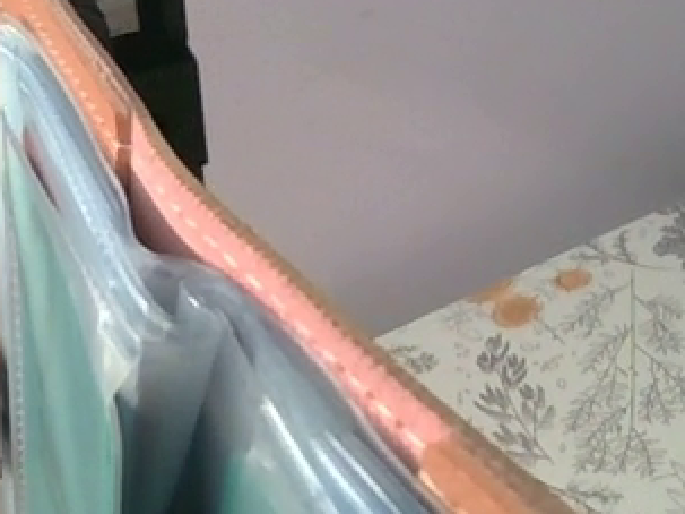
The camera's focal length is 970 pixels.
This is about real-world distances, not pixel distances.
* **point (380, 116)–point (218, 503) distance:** 581 mm
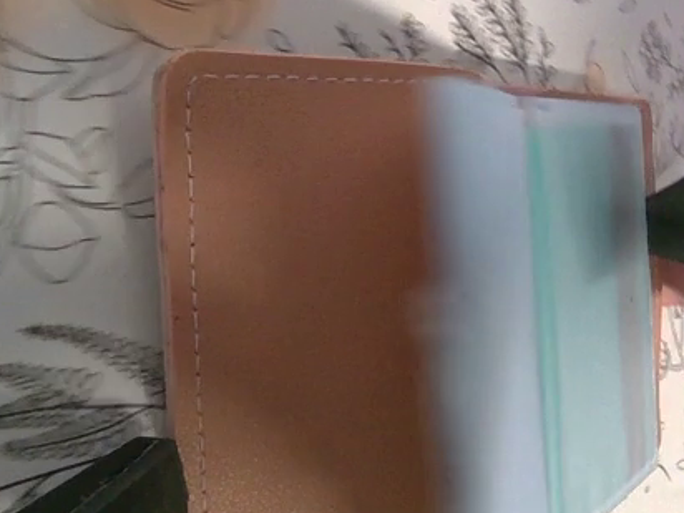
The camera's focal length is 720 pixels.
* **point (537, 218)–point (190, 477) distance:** 76 mm
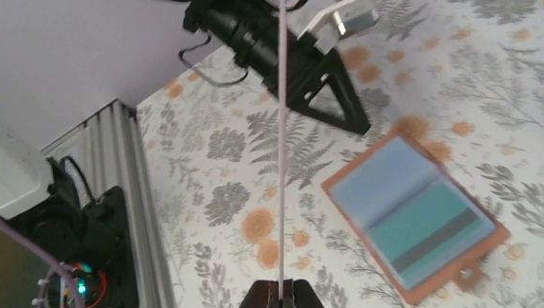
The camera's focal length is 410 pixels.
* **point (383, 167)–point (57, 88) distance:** 565 mm
